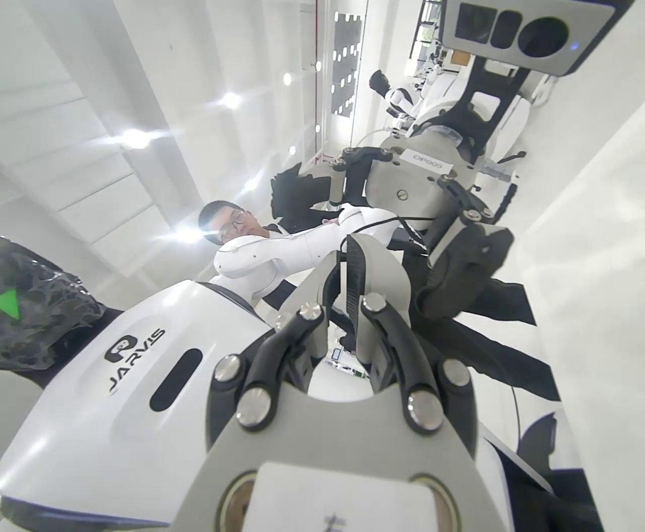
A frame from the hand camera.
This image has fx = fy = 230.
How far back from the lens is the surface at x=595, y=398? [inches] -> The camera is 9.9 inches from the surface at x=595, y=398.
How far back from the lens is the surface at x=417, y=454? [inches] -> The camera is 2.1 inches from the surface at x=417, y=454.
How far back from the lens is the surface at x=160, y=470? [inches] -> The camera is 9.2 inches from the surface at x=160, y=470.
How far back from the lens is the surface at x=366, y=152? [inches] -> The camera is 5.9 inches from the surface at x=366, y=152.
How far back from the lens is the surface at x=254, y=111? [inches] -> The camera is 216.1 inches from the surface at x=254, y=111.
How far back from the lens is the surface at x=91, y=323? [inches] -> The camera is 15.0 inches from the surface at x=91, y=323.
